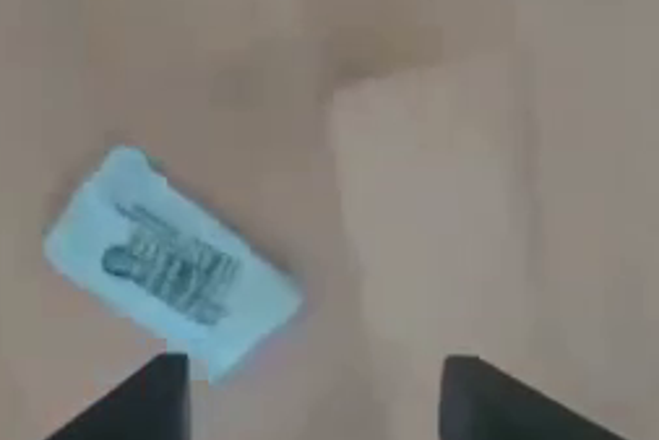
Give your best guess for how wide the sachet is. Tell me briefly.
The breadth of the sachet is about 3.3 centimetres.

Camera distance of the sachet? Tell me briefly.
The sachet lies at roughly 20.4 centimetres from the camera.

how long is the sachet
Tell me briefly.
The true length of the sachet, not its pixel size, is 5.9 centimetres.

